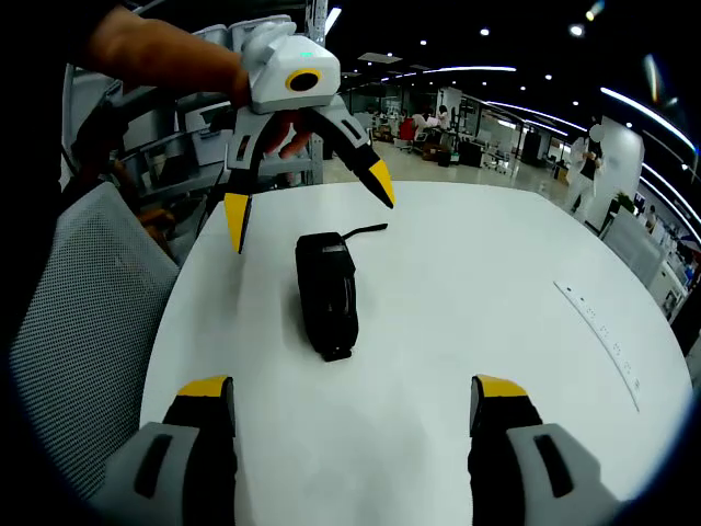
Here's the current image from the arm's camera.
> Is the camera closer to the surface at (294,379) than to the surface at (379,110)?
Yes
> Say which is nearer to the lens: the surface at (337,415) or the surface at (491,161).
I'd say the surface at (337,415).
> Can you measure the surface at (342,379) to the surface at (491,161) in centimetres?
Looks like 589.7 cm.
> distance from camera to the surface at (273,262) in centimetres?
Approximately 30.0 cm.
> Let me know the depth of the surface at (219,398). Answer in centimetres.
About 8.0 cm.
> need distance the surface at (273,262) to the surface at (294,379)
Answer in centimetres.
It's about 17.2 cm.
